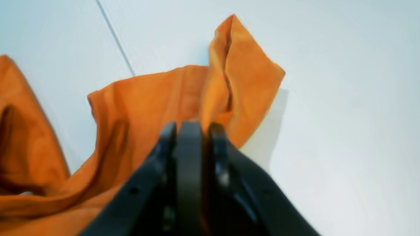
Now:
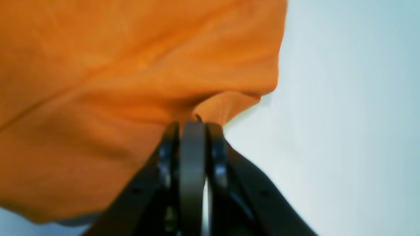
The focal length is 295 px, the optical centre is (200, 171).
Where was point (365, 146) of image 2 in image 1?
out of view
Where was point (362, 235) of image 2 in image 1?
out of view
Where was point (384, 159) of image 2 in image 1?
out of view
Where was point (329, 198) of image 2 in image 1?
out of view
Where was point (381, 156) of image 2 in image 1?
out of view
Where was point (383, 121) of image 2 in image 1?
out of view
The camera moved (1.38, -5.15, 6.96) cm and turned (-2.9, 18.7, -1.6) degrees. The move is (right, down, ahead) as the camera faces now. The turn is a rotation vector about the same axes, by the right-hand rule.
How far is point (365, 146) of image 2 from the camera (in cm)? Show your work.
Match in image 1: out of view, so can't triangulate
Depth by eye ≈ 16.3 cm
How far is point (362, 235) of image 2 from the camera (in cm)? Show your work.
Match in image 1: out of view, so can't triangulate
Depth by eye ≈ 16.2 cm
